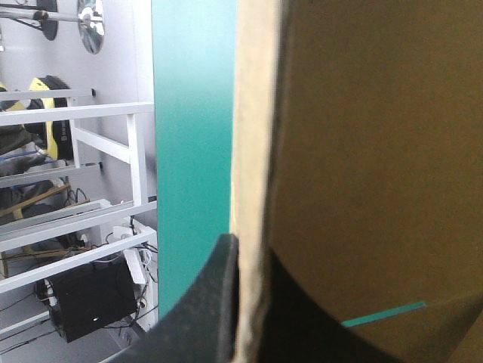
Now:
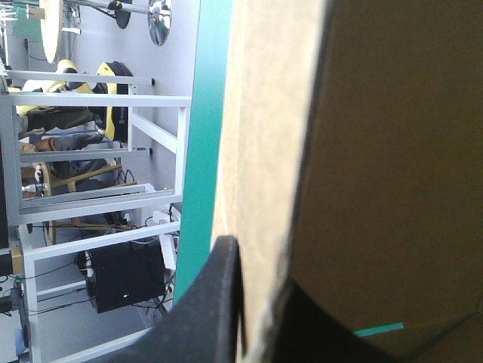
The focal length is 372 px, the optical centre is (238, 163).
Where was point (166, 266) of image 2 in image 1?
[135, 281]
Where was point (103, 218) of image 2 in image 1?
[57, 243]
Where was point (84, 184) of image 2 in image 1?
[31, 209]
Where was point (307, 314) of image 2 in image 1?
on the gripper
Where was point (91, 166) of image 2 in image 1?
[36, 190]
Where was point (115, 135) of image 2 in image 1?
[59, 154]
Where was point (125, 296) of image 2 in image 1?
[95, 319]
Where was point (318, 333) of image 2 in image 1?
on the gripper
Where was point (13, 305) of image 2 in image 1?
out of view
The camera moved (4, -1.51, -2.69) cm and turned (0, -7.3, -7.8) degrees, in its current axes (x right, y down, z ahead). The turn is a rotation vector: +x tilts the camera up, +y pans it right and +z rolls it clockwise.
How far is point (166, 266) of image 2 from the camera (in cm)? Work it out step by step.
Match in image 1: (135, 281)
Lens distortion: small
Corrected for the turn = (135, 281) rotated by (0, 7.3, 7.8) degrees = (170, 266)
Parallax in x = 170 - 166 = 4 px, too small to triangulate
Estimated depth: about 312.5 cm
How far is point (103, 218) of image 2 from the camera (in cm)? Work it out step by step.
Match in image 1: (57, 243)
Lens distortion: small
Corrected for the turn = (57, 243) rotated by (0, 7.3, 7.8) degrees = (104, 218)
Parallax in x = 104 - 103 = 1 px, too small to triangulate
Estimated depth: about 451.2 cm
